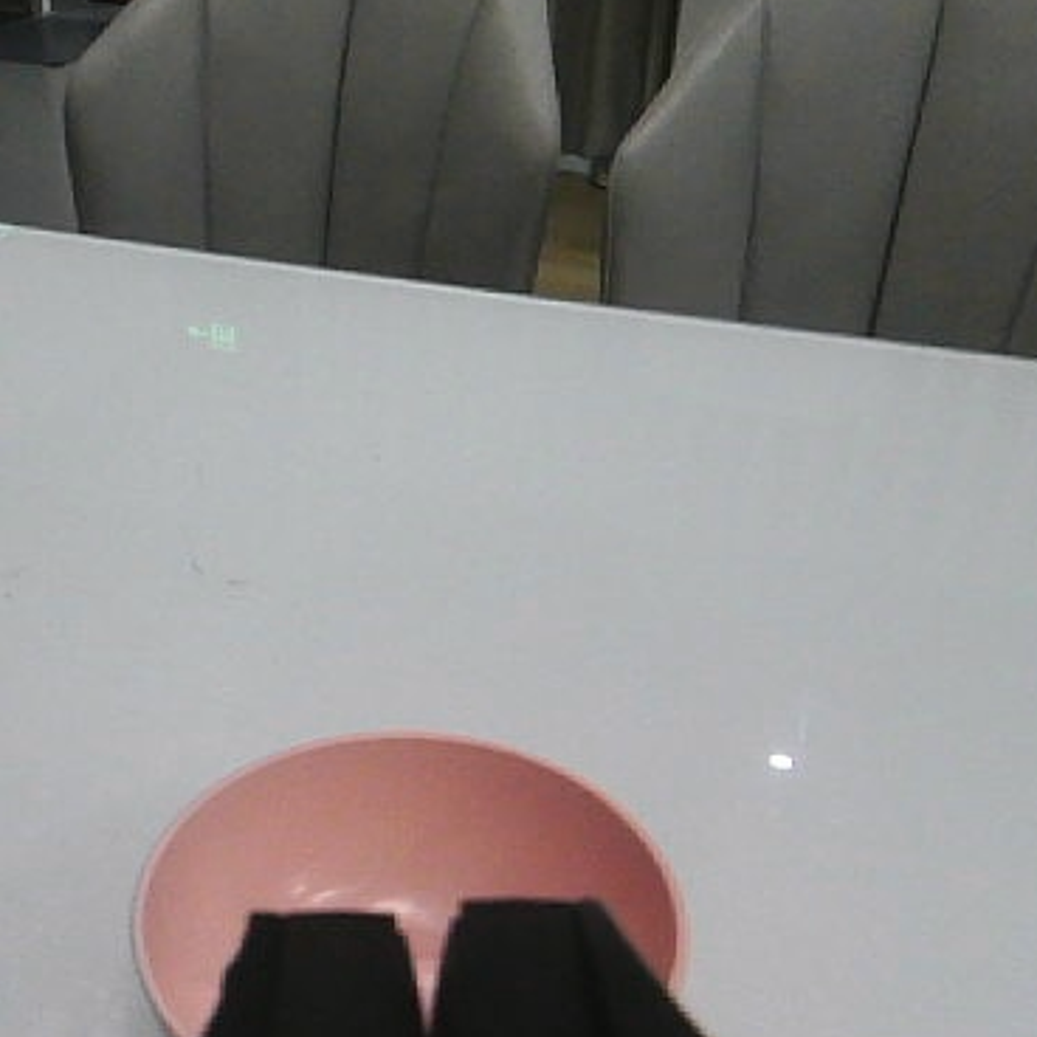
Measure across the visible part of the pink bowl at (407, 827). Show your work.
Actual size ~ 13.5 cm
Edges: (136, 907), (651, 844)
Size in pixels = sqrt((651 - 136)**2 + (907 - 844)**2) = 519 px
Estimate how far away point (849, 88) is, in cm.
120.3
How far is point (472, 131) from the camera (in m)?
1.27
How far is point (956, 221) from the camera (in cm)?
120.2
